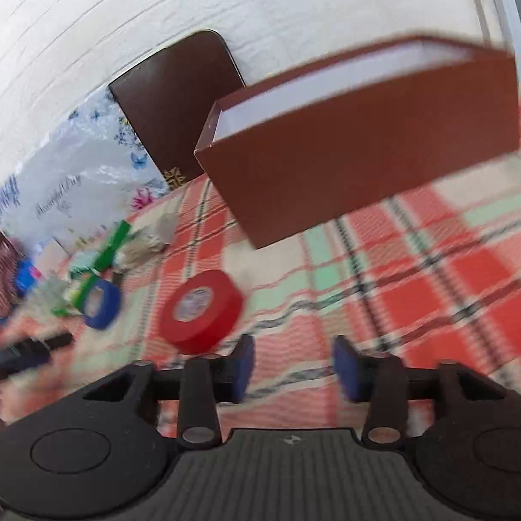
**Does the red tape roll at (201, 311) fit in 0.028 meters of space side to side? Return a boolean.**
False

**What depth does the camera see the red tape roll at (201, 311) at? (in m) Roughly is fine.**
Approx. 0.21 meters

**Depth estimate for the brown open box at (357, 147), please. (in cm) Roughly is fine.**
Approx. 22 centimeters

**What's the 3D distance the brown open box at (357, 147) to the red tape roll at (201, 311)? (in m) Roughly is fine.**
Approx. 0.17 meters

